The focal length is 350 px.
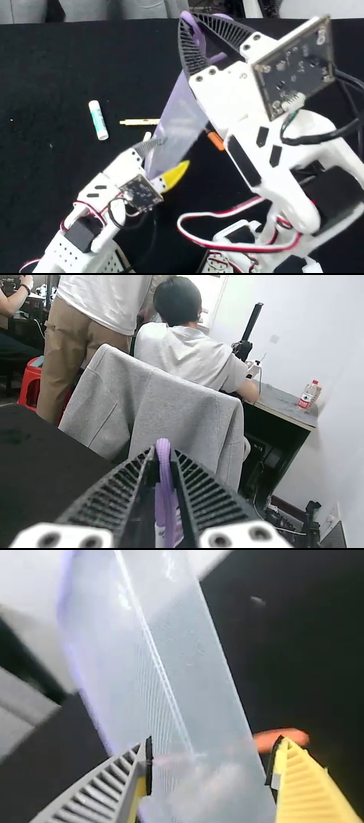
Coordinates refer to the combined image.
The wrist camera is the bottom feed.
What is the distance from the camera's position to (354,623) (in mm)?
388

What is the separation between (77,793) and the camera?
101 millimetres

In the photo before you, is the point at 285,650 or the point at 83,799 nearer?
the point at 83,799

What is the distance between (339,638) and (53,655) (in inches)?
64.62

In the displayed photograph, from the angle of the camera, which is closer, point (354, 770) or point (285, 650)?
point (354, 770)

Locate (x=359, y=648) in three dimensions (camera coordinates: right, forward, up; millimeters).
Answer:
(179, 353, 39)

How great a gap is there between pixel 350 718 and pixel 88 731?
0.336m

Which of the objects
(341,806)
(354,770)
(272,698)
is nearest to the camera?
(341,806)

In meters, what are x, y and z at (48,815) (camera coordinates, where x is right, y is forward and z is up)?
(-0.034, 0.091, -0.033)

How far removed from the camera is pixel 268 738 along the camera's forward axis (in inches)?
12.21

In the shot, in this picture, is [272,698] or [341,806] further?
[272,698]

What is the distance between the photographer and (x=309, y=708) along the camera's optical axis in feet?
1.055

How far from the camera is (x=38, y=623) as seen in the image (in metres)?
1.724

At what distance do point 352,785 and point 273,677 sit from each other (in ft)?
0.528

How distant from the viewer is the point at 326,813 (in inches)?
3.54

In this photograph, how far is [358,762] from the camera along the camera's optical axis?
0.841 feet

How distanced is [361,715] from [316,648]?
12.0cm

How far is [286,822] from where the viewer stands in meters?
0.090

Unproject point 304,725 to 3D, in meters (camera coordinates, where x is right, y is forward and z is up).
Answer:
(0.108, 0.308, -0.034)

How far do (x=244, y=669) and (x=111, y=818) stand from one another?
34.8 cm

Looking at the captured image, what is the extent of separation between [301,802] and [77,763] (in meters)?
0.385

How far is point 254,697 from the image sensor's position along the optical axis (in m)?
0.373

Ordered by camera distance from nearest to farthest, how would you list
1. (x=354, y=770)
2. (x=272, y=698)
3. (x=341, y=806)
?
(x=341, y=806) < (x=354, y=770) < (x=272, y=698)
